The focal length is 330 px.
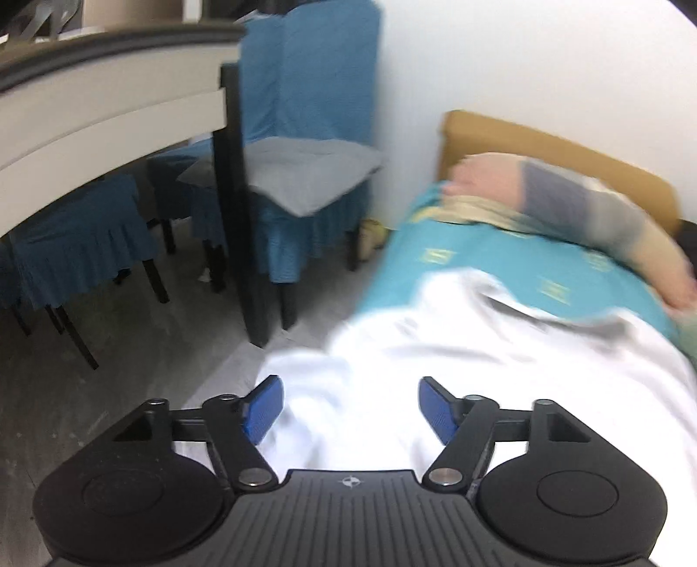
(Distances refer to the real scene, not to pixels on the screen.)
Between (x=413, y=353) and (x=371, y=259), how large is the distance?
3.006ft

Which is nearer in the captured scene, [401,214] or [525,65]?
[525,65]

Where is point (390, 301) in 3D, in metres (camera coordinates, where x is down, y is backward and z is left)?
(-0.004, -0.405, -0.049)

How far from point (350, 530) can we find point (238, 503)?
0.022 metres

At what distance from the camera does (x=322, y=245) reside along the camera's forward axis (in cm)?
86.2

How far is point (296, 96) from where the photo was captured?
0.855 metres

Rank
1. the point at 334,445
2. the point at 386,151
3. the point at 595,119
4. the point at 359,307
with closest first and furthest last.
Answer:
the point at 334,445, the point at 359,307, the point at 595,119, the point at 386,151

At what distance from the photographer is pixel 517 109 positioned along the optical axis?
0.757 metres

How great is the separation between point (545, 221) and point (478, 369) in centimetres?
41.4

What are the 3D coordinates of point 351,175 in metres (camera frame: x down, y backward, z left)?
(-0.313, -0.747, -0.001)

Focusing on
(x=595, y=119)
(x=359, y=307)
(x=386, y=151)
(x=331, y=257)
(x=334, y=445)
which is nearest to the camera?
(x=334, y=445)

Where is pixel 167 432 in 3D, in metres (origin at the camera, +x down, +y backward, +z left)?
(0.034, -0.071, 0.048)

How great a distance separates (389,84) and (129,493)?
1147 mm

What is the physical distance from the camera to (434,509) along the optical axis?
5.0 cm

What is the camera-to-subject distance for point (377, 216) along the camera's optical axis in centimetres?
120.3

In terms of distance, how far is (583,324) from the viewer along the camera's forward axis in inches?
13.16

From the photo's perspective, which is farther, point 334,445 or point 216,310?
point 216,310

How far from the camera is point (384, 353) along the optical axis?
1.017 ft

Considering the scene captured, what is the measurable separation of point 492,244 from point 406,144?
0.653m

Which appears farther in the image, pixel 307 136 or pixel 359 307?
pixel 307 136

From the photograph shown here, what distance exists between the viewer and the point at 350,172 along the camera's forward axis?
2.448ft

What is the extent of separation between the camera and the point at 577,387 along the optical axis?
0.260m

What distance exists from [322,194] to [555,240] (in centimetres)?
49.6
